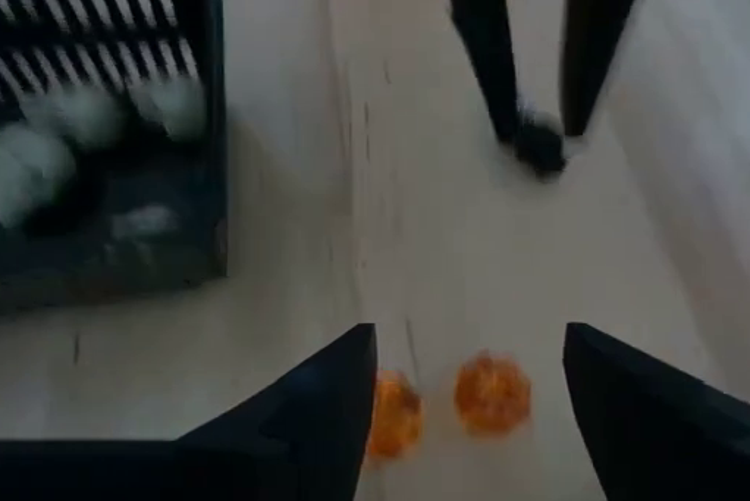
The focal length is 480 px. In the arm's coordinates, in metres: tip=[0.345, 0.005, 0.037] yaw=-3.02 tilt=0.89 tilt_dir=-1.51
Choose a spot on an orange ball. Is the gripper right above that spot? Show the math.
Orange ball: at (492, 390)
Where the gripper would land: (447, 392)
Gap right in the picture ≈ 0.013 m
Gap up in the picture ≈ 0.000 m
Picture right, in the arm's axes = (cos(yaw), sin(yaw)) = (cos(-3.02), sin(-3.02)) = (-0.993, -0.121)
Picture up, in the arm's axes = (-sin(yaw), cos(yaw)) = (0.121, -0.993)
Move = gap right × picture right + gap up × picture up = 0.013 × (-0.993, -0.121) + 0.000 × (0.121, -0.993) = (-0.013, -0.002) m
Target = tip + move = (0.345, 0.005) + (-0.013, -0.002) = (0.332, 0.003) m
Distance to move = √((-0.013)² + (-0.002)²) = 0.013 m
Lined up (within 0.02 m)? 0.013 < 0.02, so yes
